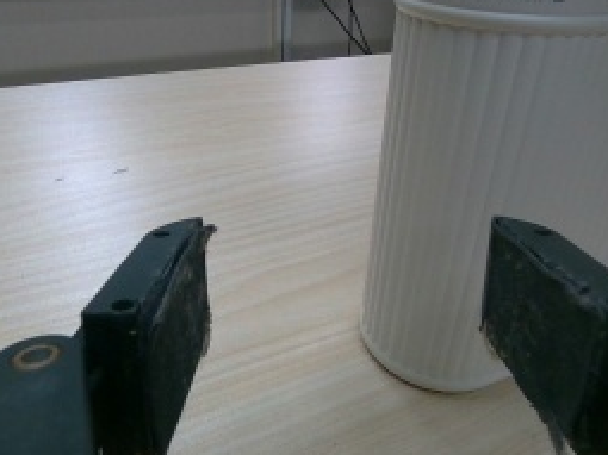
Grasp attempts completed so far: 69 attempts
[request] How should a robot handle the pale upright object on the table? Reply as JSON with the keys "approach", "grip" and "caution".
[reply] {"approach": "move right to centre the object between the fingers", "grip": "close evenly on its ribbed sides", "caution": "use gentle force and keep it upright"}
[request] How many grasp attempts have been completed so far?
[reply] 69 attempts
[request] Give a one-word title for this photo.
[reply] Gripper
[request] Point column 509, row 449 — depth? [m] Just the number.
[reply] 0.153
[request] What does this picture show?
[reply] A white ribbed cylindrical object stands on a light wood-grain table, with two dark gripper fingers in the foreground.
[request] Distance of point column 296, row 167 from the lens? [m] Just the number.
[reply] 0.311
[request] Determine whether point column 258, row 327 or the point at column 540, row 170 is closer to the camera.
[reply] point at column 540, row 170
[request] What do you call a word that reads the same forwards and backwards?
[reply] A palindrome
